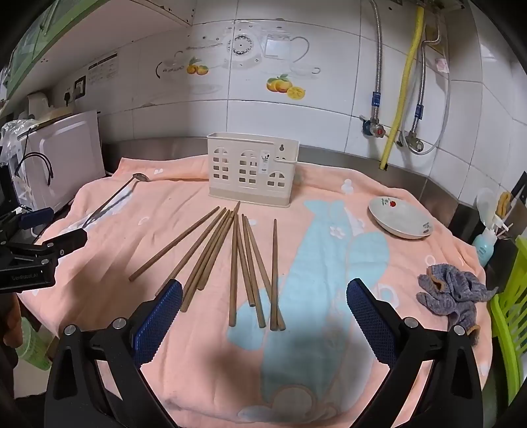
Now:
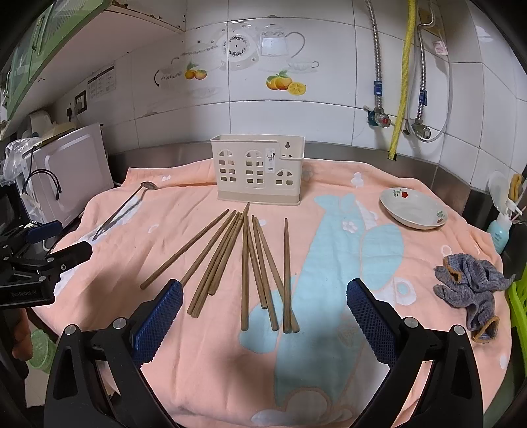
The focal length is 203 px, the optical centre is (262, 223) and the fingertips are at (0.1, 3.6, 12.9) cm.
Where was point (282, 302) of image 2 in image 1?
[269, 301]
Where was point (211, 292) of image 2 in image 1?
[199, 287]
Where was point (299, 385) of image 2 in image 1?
[286, 382]
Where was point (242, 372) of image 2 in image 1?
[229, 367]
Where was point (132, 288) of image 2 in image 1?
[121, 280]
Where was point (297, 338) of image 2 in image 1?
[284, 337]
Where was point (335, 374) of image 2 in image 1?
[320, 373]
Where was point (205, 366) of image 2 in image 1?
[194, 361]
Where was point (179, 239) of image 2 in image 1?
[169, 233]
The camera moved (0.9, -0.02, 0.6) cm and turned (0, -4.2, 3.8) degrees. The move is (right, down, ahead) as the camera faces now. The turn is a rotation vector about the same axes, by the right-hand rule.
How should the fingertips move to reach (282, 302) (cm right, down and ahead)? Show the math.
Match in image 1: (269, 301)
Lens distortion: small
With the camera's turn undone = (269, 301) rotated by (0, 4.2, -3.8) degrees = (289, 300)
Parallax in x = 289 - 282 = 7 px, too small to triangulate
Depth by eye ≈ 23.8 cm
Right of the camera ≈ 2.4 cm
Down from the camera ≈ 9.8 cm
Offset = (right, down, depth) - fingertips = (2.4, 9.8, 23.8) - (0.1, 3.6, 12.9) = (2.3, 6.2, 10.9) cm
Between the fingers? no
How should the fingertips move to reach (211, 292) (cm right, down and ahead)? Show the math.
Match in image 1: (199, 287)
Lens distortion: small
With the camera's turn undone = (199, 287) rotated by (0, 4.2, -3.8) degrees = (219, 289)
Parallax in x = 219 - 211 = 8 px, too small to triangulate
Depth by eye ≈ 24.5 cm
Right of the camera ≈ -6.6 cm
Down from the camera ≈ 8.8 cm
Offset = (right, down, depth) - fingertips = (-6.6, 8.8, 24.5) - (0.1, 3.6, 12.9) = (-6.7, 5.2, 11.6) cm
Between the fingers? no
